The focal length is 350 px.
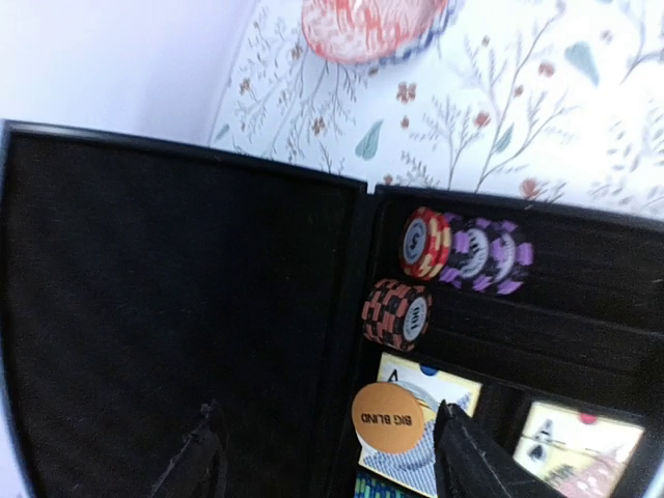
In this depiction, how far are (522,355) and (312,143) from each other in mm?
220

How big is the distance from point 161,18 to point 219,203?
28.1 cm

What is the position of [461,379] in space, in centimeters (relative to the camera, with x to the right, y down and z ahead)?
(7.5, 7.6, 18.1)

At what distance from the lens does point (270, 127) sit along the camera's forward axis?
31.7cm

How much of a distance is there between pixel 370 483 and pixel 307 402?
3.01 inches

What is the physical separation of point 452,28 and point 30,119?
1.228ft

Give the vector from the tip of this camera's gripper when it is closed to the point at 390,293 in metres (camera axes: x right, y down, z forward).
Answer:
(0.034, -0.024, 0.101)

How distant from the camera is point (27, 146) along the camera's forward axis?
11.3cm

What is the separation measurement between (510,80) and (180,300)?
0.767 ft

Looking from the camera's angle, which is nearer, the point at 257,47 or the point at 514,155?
the point at 514,155

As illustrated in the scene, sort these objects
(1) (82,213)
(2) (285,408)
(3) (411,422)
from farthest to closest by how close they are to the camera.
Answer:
(2) (285,408) > (3) (411,422) > (1) (82,213)

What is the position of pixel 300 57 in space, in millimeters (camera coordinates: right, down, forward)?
(-27, -174, 298)

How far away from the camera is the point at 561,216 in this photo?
14.7 cm

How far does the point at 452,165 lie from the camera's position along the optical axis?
0.699ft

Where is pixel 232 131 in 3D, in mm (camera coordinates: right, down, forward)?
(-102, -120, 353)

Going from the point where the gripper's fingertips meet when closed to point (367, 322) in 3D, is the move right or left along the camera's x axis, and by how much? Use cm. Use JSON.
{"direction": "right", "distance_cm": 2.2}

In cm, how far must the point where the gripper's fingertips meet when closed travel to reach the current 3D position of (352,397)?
12.9

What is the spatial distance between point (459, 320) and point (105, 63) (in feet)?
1.257

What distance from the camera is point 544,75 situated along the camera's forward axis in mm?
174

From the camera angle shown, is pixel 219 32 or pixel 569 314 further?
pixel 219 32

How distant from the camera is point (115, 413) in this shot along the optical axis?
15.6 cm

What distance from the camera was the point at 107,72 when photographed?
0.280 m

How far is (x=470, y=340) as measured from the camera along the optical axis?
0.601 ft

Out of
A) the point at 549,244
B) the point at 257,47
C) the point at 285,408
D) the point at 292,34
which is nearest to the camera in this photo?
the point at 549,244

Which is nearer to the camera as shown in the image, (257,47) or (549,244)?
(549,244)

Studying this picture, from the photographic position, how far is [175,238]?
6.41 inches

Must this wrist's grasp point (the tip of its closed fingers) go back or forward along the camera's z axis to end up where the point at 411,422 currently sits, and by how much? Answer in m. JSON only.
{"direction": "forward", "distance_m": 0.090}
